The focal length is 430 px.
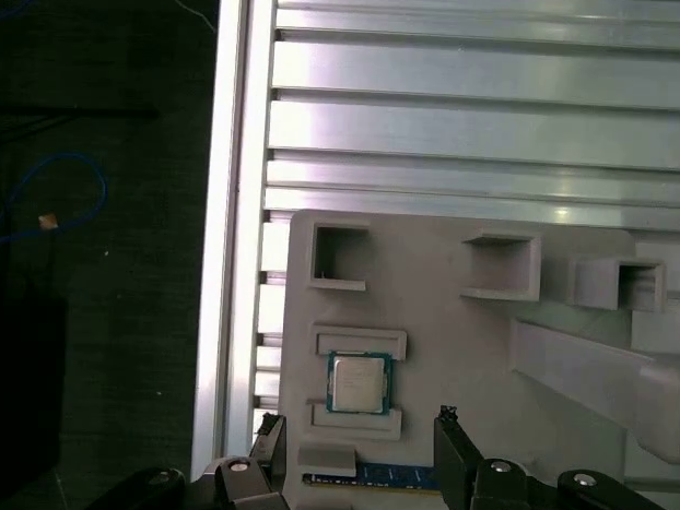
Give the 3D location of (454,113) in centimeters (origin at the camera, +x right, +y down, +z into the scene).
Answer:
(7.4, -9.2, 28.1)

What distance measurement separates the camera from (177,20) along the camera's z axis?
1.14 meters

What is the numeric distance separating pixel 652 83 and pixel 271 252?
271mm

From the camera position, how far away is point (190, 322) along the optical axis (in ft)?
3.64

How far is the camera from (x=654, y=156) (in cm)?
28.0

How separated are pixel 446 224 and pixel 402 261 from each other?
0.119ft

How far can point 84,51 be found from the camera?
1.14 meters

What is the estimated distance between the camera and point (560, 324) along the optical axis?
27.0 cm

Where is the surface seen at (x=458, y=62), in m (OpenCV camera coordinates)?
(0.077, -0.125, 0.282)

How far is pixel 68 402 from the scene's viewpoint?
1093 millimetres

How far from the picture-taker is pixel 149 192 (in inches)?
44.27

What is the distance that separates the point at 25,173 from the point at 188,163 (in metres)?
0.43

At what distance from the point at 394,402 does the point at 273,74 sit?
224 millimetres

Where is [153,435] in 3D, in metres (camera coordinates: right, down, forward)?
(-0.478, 0.463, 1.092)

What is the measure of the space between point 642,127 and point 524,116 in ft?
0.25

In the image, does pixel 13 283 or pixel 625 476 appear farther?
pixel 13 283

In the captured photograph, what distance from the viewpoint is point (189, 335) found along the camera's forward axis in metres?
1.11

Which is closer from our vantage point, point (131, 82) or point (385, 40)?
point (385, 40)

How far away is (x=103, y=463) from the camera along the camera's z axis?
1088 mm

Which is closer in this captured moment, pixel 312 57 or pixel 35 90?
pixel 312 57

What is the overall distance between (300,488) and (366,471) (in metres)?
0.04
